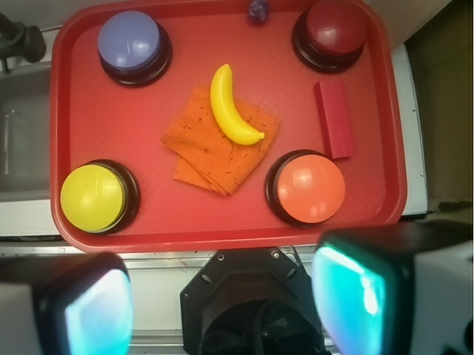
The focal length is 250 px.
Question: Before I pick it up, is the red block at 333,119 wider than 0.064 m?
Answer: nope

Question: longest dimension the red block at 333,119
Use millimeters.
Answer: about 89 mm

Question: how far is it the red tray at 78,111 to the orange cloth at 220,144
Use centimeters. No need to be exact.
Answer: about 18 cm

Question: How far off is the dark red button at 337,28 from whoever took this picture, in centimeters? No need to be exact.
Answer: about 25 cm

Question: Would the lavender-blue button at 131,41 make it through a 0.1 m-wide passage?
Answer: yep

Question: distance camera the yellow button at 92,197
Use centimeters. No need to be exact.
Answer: about 25 cm

